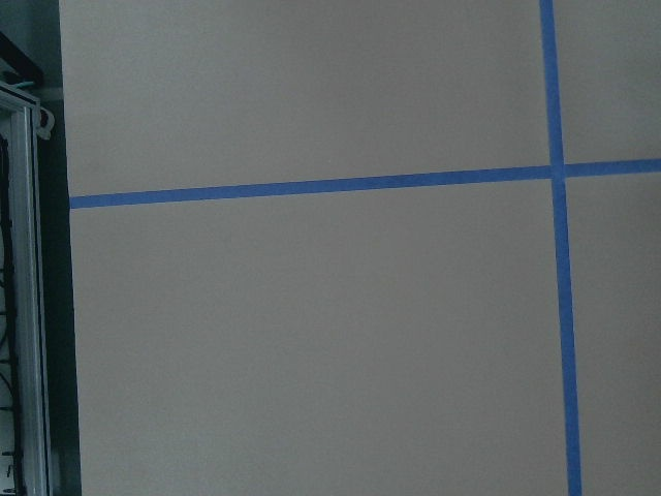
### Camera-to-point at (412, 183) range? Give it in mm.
370 millimeters

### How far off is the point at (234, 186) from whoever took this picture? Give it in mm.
384 millimeters

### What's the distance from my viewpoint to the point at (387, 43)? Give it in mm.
372 millimeters

